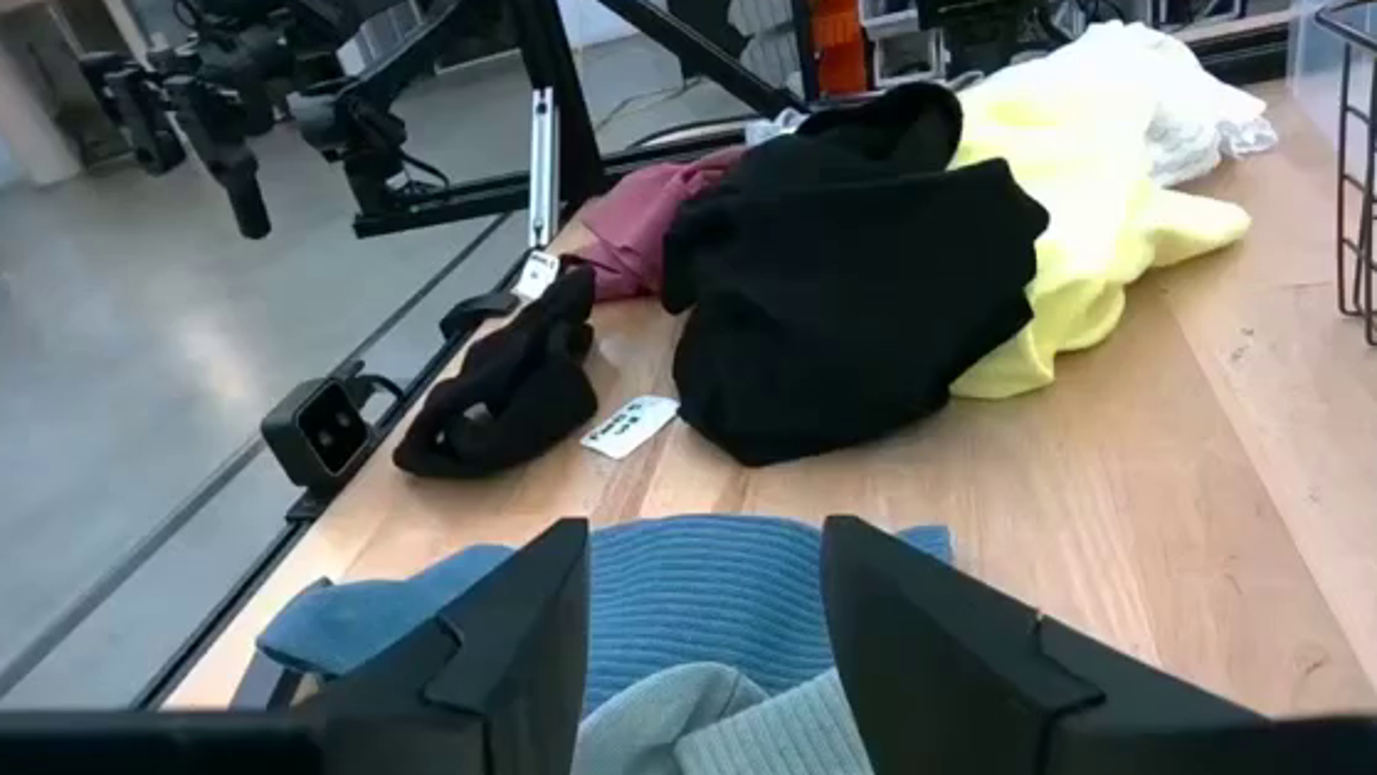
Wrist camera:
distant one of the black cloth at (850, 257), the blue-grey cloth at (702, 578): black cloth
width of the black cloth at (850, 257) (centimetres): 17.5
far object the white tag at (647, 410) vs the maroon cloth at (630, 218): maroon cloth
